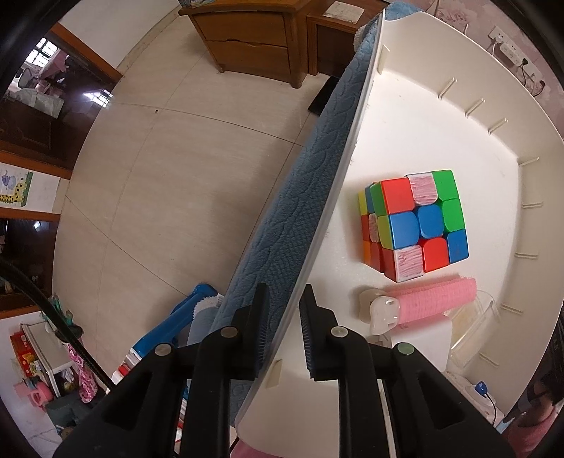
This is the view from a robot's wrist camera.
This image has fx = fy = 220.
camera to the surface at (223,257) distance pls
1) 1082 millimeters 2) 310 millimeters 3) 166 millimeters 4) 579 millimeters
1) 1082 millimeters
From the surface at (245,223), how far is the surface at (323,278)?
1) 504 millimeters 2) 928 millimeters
2) 928 millimeters
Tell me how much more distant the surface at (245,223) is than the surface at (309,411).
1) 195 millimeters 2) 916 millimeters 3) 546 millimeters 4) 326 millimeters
2) 916 millimeters
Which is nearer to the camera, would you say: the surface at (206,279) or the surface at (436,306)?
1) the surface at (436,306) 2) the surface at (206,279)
1) the surface at (436,306)
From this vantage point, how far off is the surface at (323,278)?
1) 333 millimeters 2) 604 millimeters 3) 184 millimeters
3) 184 millimeters
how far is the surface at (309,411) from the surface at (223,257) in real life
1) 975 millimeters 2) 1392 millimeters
1) 975 millimeters
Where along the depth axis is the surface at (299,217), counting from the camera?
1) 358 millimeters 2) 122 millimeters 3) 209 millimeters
3) 209 millimeters
